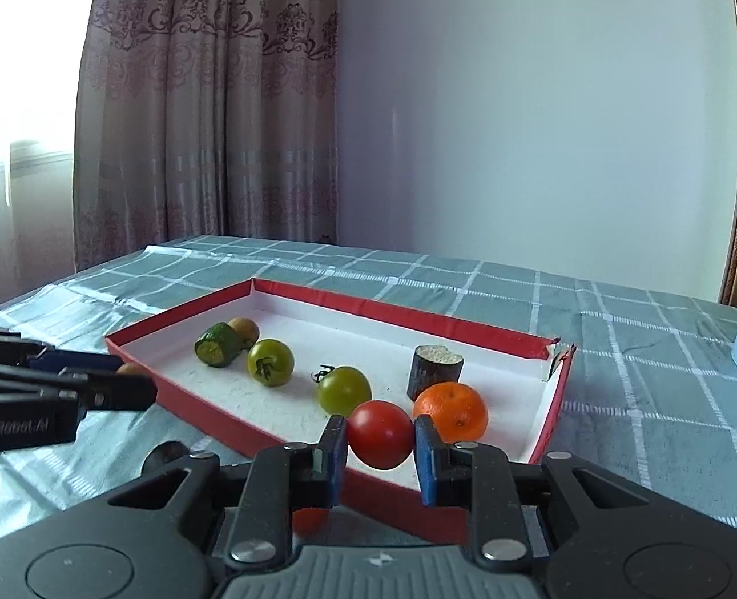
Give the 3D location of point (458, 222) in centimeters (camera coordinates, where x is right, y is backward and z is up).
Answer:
(26.2, -123.0, 22.7)

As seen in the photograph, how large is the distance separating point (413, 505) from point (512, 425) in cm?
12.0

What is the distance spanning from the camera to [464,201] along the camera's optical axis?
47.30 inches

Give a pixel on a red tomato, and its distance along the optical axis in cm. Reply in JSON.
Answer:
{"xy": [380, 433], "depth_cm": 13.2}

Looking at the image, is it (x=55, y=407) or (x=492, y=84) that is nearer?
(x=55, y=407)

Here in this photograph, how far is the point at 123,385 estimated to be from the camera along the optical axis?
16.9 centimetres

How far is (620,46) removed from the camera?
80.0 cm

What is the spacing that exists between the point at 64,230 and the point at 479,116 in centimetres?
114.1

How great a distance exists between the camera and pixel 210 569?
1.94 inches

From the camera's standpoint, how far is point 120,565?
45mm

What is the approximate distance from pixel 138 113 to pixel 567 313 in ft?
3.409

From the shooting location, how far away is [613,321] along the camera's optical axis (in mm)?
443

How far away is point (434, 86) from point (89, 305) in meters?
1.089

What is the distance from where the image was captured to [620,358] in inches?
14.00

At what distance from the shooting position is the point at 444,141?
3.891ft

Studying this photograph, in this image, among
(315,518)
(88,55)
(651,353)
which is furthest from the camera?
(88,55)

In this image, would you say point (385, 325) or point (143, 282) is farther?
point (143, 282)

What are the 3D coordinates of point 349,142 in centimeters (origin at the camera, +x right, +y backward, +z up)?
(-6.7, -138.5, 53.3)
